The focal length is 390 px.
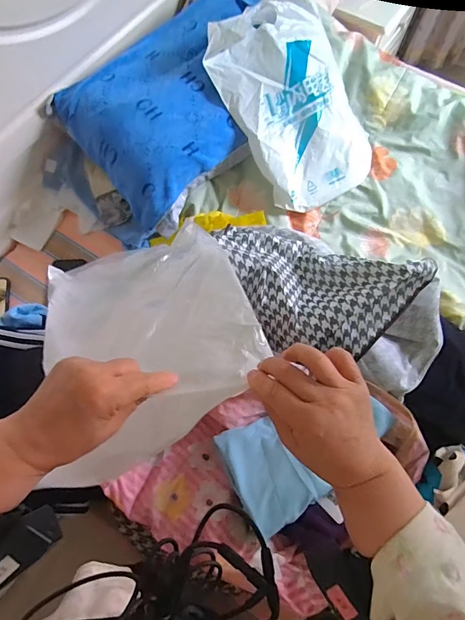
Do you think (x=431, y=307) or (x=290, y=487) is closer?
(x=290, y=487)

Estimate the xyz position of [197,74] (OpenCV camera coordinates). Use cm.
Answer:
(-7.4, -49.7, 81.6)

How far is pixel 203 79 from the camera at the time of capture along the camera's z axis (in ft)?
2.676

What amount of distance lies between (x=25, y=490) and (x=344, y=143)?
34.49 inches

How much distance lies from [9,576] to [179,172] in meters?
0.679

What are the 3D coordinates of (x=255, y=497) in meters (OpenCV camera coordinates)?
(0.034, 0.284, 0.593)

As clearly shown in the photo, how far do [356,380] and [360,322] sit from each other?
390 mm

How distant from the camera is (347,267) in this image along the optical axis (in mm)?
683

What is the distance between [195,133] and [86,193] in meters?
0.310

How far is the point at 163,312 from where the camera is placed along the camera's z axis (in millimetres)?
423

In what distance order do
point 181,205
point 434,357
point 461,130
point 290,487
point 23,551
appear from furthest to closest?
point 461,130, point 181,205, point 434,357, point 290,487, point 23,551

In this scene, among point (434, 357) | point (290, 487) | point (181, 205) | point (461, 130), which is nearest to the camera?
point (290, 487)

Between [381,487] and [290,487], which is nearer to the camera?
[381,487]

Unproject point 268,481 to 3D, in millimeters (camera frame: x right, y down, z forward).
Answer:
(56, 266, 608)

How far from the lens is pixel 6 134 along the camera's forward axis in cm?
74.7

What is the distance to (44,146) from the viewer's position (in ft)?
2.771

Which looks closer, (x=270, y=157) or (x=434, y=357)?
(x=434, y=357)

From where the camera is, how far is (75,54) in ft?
2.548

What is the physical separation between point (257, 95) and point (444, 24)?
3.829 ft

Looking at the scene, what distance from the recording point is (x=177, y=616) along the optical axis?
0.399 meters

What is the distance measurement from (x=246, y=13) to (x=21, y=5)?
0.420 m

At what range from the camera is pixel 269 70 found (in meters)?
0.825

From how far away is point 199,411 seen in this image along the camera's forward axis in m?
0.363
